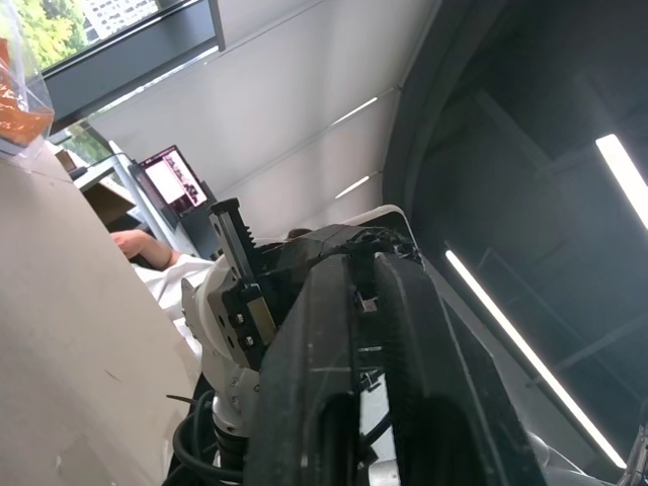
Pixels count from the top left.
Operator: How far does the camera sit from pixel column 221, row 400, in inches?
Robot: around 10.5 in
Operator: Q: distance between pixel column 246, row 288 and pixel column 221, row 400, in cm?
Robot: around 14.4 cm
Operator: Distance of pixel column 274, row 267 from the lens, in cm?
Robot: around 15.9 cm
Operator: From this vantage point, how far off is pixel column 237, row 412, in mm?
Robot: around 261 mm
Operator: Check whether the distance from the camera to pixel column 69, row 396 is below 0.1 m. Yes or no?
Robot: no
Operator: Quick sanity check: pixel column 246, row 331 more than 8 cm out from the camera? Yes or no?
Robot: yes
